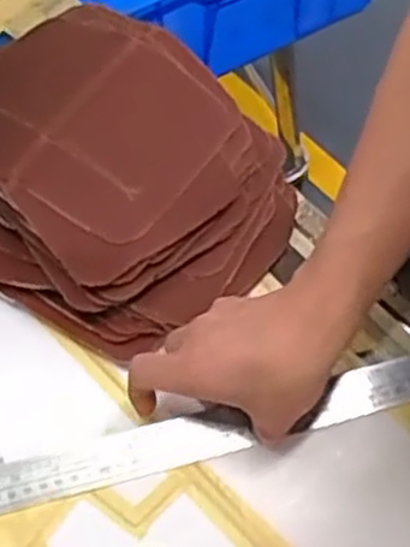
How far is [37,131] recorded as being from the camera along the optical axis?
577 mm

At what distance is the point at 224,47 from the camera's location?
3.023ft

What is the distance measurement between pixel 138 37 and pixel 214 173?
11.4cm

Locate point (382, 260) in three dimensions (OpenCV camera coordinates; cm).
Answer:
(9.4, -0.7, 44.9)

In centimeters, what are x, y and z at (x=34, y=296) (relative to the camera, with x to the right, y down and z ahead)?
(-11.3, 1.5, 58.2)

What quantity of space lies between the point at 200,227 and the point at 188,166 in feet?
0.138

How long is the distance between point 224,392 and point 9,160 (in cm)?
21.3

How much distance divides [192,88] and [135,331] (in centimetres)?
17.2

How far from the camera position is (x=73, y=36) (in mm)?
628

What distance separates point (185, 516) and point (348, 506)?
10.4 cm

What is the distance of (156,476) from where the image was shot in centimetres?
56.4

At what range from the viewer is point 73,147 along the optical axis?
57.1cm

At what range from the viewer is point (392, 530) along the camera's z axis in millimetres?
552

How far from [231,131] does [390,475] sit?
253 millimetres

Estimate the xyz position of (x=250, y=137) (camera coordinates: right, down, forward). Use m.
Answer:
(0.032, -0.095, 0.598)

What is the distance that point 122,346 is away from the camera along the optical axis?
57.2 centimetres

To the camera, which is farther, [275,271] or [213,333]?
[275,271]

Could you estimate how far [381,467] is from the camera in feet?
1.851

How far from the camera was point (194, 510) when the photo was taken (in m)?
0.554

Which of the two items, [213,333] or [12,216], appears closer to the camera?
[213,333]
